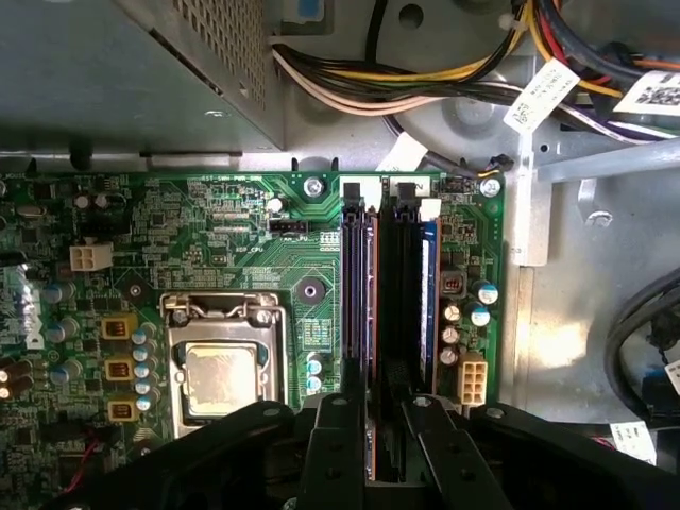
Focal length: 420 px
nearer to lens (point (375, 372) / point (383, 45)) = point (375, 372)
sensor-to-point (356, 155) distance (inches) = 7.1
point (141, 345)–point (383, 45) distance (inches) = 6.4
depth reading for point (56, 184) (inches) = 6.8
depth to point (580, 325) (inches) = 7.8
Euclidean distance point (580, 325) to point (56, 184) (inches) = 9.5
direct distance point (356, 155)–point (375, 372) (inches) = 3.5
